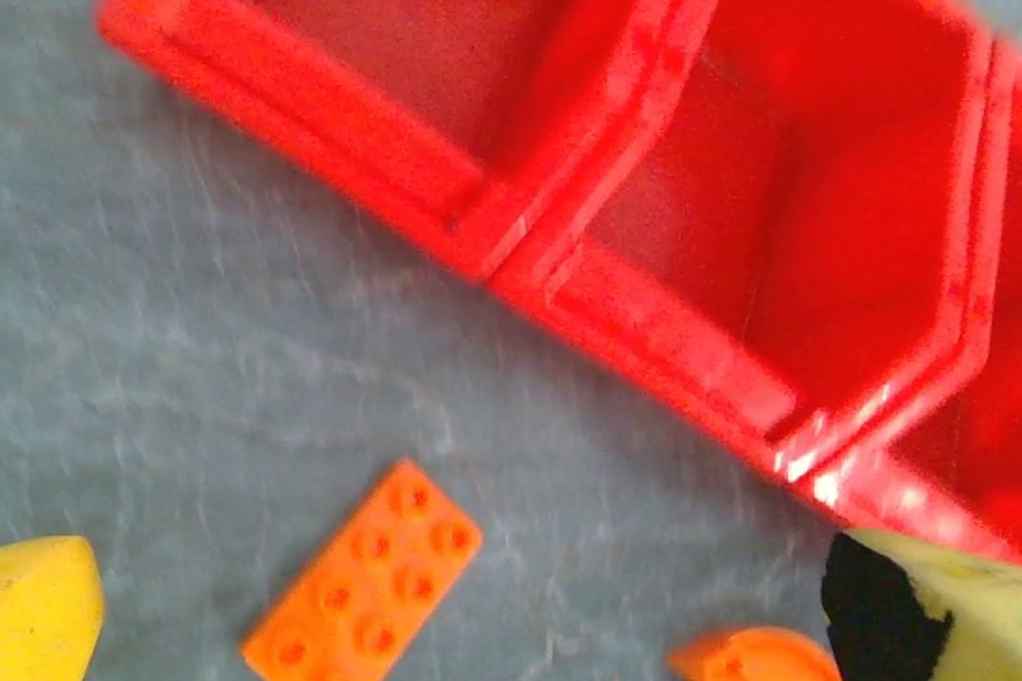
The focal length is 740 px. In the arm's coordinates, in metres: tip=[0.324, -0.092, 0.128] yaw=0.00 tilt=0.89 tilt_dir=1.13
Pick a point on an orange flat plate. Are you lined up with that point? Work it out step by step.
Orange flat plate: pixel (362, 625)
Where the gripper would land if lowered vertically: (254, 561)
Error right in the image ≈ 0.027 m
Error up in the image ≈ -0.016 m
Image right, in the arm's axes = (cos(yaw), sin(yaw)) = (cos(0.00), sin(0.00)) = (1.000, 0.000)
Image up, in the arm's axes = (-sin(yaw), cos(yaw)) = (0.000, 1.000)
Move = error right * image right + error up * image up = 0.027 * (1.000, 0.000) + (-0.016) * (0.000, 1.000) = (0.027, -0.016) m
Goal = tip + move = (0.324, -0.092) + (0.027, -0.016) = (0.351, -0.108) m
Length of the move = sqrt(0.027^2 + (-0.016)^2) = 0.031 m
Lined up (within 0.02 m)? 0.031 >= 0.02, so no
